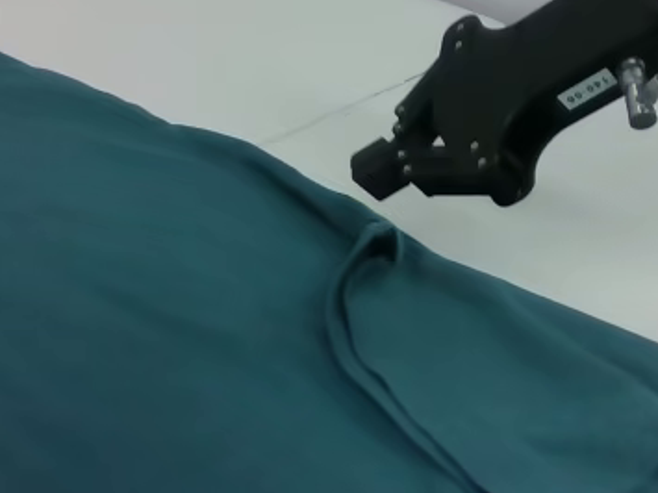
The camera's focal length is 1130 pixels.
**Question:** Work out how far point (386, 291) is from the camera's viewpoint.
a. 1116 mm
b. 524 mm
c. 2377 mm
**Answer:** b

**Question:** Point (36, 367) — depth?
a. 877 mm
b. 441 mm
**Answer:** b

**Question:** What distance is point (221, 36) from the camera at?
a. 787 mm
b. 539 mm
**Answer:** a

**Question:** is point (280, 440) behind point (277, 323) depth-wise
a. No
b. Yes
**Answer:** a

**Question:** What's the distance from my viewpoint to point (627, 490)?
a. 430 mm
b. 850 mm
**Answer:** a

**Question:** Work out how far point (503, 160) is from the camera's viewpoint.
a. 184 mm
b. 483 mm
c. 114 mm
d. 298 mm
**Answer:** b

